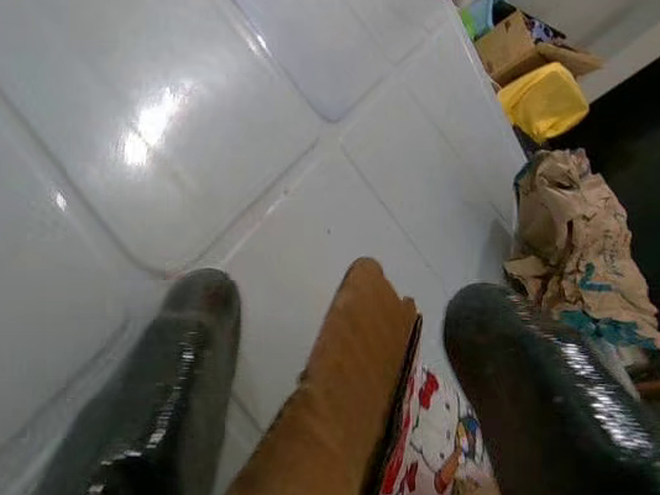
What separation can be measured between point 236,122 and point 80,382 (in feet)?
0.287

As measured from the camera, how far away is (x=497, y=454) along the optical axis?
7.8 centimetres

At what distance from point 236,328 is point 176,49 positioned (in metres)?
0.091

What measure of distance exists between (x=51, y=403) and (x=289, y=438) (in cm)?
4.1

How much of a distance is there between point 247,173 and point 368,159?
0.070 m

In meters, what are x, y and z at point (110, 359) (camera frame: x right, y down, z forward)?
(-0.041, 0.021, 0.091)

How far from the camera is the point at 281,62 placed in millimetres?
183

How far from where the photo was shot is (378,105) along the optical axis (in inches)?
8.95

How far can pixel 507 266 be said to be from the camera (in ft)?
0.868

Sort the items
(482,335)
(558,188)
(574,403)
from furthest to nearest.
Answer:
(558,188) → (482,335) → (574,403)

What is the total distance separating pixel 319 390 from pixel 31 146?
7.6cm

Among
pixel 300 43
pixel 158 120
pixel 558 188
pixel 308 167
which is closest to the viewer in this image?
pixel 158 120

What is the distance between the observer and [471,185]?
273mm

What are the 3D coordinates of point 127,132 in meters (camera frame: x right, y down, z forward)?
(-0.048, -0.027, 0.117)

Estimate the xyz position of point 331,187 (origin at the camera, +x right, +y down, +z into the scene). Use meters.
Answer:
(0.000, -0.020, 0.170)

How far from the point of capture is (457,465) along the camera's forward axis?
5.62 inches

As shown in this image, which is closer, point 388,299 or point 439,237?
point 388,299

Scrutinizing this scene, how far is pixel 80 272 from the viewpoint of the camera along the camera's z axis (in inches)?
3.71

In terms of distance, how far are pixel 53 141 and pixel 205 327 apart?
5.6 cm

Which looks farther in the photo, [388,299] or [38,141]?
[388,299]

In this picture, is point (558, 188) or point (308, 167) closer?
point (308, 167)

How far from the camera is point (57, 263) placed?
0.092 metres

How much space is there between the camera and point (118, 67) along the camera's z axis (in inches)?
4.83
